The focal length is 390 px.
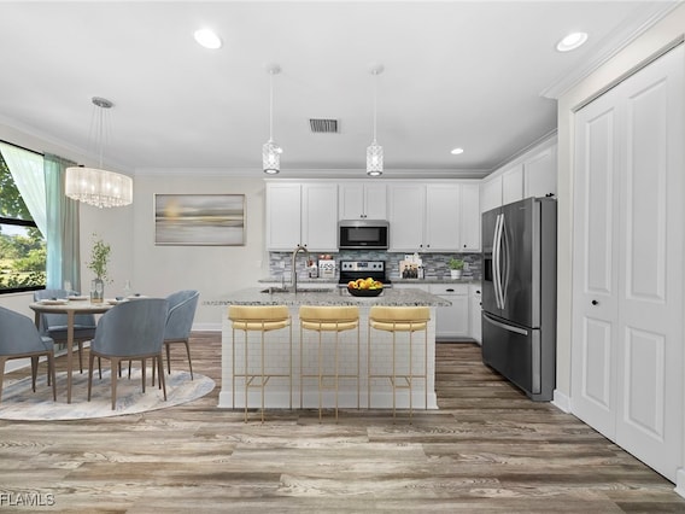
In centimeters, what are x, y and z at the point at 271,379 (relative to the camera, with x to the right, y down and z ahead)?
(-57, 99, 314)

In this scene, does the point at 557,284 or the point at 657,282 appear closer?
the point at 657,282

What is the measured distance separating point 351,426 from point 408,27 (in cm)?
265

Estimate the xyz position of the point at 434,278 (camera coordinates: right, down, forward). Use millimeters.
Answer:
(1442, 329, 5961)

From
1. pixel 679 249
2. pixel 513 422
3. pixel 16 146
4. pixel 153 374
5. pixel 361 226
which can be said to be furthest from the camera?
pixel 361 226

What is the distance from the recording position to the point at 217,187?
616 cm

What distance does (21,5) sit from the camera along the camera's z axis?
226 centimetres

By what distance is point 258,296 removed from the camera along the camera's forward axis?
3.20 metres

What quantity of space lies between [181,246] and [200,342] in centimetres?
163

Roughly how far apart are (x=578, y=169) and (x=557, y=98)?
2.40ft

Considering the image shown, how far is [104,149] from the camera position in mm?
5109

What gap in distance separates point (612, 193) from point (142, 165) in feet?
19.8

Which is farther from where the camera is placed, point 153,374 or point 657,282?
point 153,374

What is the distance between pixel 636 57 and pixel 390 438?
2.83m

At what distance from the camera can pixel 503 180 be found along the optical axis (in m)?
4.81

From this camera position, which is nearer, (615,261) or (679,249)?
(679,249)

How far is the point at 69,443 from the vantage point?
2.53 m

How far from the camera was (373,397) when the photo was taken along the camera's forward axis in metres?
3.09

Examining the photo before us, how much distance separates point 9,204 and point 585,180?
5.51 meters

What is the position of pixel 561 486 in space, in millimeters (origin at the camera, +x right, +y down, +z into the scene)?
(1153, 1209, 1987)

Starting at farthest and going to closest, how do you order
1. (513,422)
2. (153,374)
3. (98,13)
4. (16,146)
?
(16,146)
(153,374)
(513,422)
(98,13)

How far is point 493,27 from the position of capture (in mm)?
2301

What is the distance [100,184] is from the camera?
3568mm
